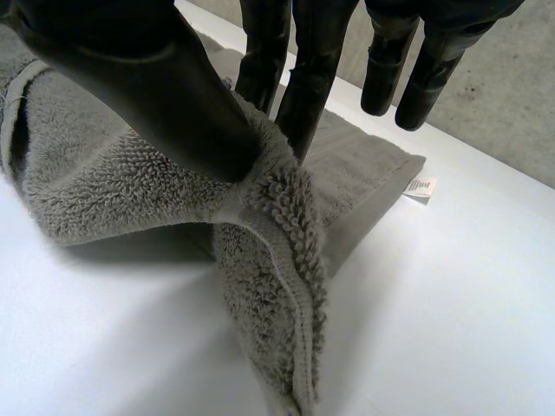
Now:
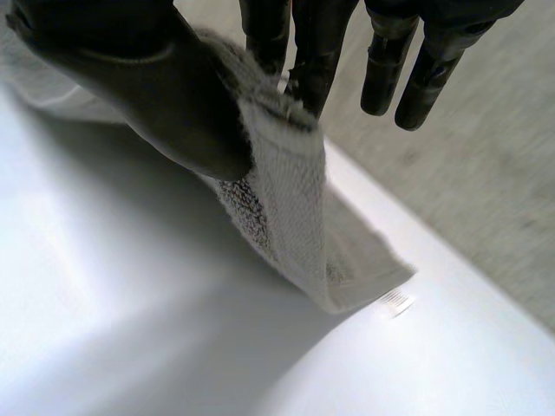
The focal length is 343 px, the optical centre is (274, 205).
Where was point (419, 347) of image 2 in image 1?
[536, 280]
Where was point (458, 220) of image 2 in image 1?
[538, 148]
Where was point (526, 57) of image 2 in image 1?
out of view
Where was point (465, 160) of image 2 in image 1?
[537, 81]
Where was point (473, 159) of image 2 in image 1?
[547, 77]
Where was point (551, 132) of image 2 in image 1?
out of view
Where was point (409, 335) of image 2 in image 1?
[522, 270]
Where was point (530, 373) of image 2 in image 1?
out of view
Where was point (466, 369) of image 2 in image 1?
out of view
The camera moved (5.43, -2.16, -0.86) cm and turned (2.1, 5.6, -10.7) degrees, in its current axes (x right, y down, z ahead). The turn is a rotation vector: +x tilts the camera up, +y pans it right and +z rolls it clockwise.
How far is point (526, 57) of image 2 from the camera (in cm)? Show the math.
Same point in image 1: out of view, so can't triangulate
Depth ≈ 48.2 cm
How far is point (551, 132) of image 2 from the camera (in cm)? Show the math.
Same point in image 1: out of view, so can't triangulate
Depth ≈ 48.0 cm
